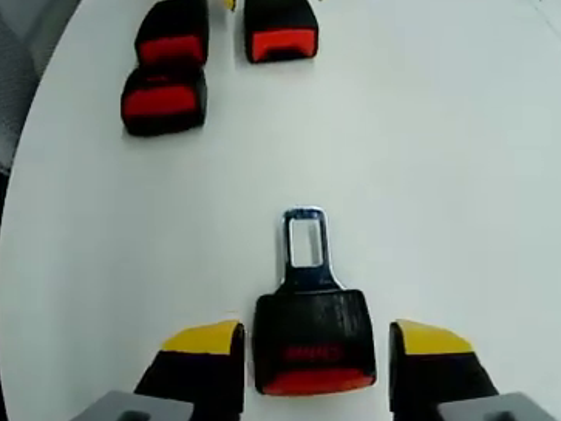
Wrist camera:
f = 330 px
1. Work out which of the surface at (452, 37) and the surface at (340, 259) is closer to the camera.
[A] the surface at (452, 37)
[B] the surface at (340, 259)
B
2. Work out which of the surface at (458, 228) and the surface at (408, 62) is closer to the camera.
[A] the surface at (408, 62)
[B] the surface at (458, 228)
B
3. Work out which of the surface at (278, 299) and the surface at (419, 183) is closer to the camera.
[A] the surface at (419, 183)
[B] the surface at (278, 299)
B
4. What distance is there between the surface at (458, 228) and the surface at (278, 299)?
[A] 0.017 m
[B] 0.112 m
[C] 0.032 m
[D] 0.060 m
B
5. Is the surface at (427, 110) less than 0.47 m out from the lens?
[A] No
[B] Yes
B
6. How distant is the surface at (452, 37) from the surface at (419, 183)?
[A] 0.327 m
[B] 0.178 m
B
